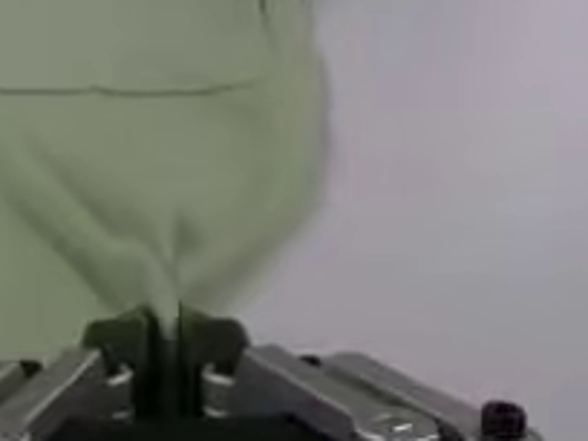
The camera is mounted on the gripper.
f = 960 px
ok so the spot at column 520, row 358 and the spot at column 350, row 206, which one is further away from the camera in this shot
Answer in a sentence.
Looking at the spot at column 520, row 358 and the spot at column 350, row 206, the one further back is the spot at column 350, row 206.

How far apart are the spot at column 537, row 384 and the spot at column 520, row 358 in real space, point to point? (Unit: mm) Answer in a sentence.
The spot at column 537, row 384 and the spot at column 520, row 358 sit about 8 mm from each other.

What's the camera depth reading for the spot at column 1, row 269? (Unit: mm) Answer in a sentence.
From where the picture was taken, the spot at column 1, row 269 is about 259 mm away.

